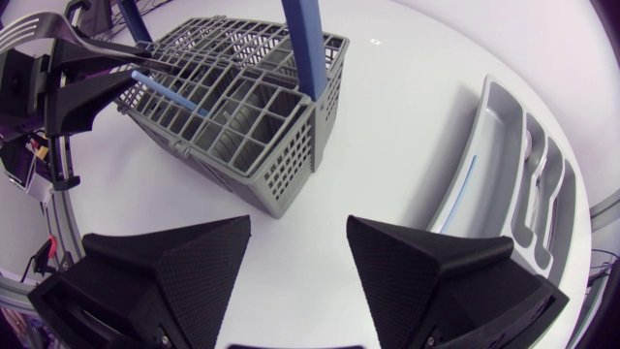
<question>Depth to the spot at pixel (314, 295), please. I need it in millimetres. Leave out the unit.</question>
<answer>187</answer>
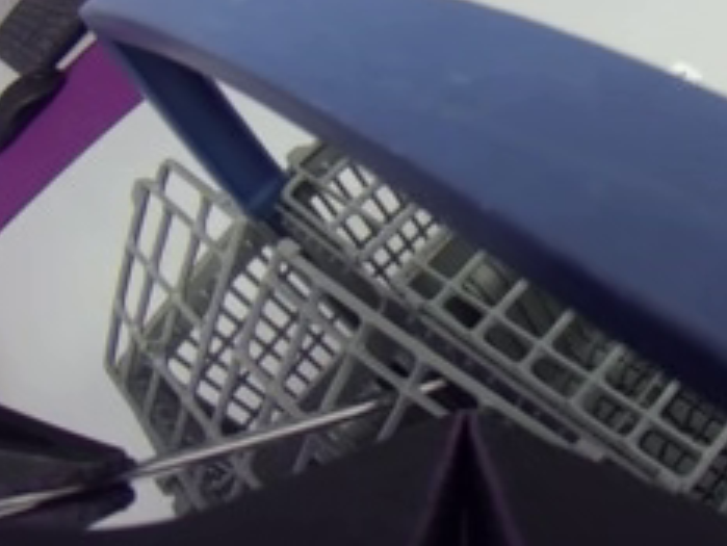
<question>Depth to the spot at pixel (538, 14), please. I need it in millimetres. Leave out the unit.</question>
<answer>412</answer>
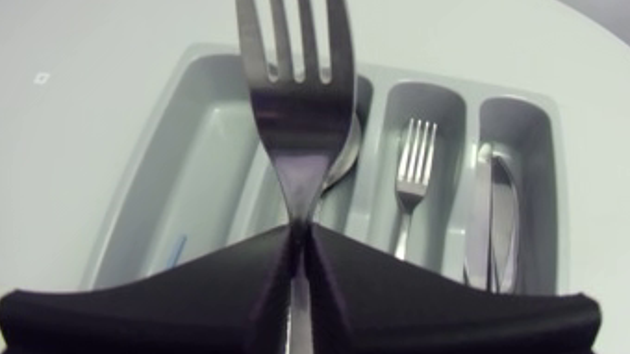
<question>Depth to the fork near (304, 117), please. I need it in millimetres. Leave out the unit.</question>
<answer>108</answer>
